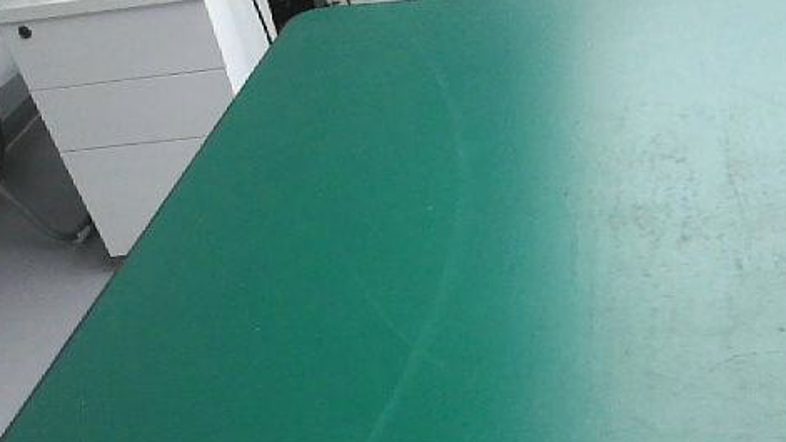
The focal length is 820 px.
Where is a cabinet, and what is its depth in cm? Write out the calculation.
Position in the image: (117, 72)
Edges: (48, 130), (271, 20)
Size in the image = sqrt((271 - 48)**2 + (130 - 20)**2) = 249 px
Real size ~ 57.6 cm
Depth = focal length * real size / size in the image = 820 * 57.6 / 249 = 189.7 cm
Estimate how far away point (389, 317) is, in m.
0.421
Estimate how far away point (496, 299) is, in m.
0.418
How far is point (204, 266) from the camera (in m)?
0.481
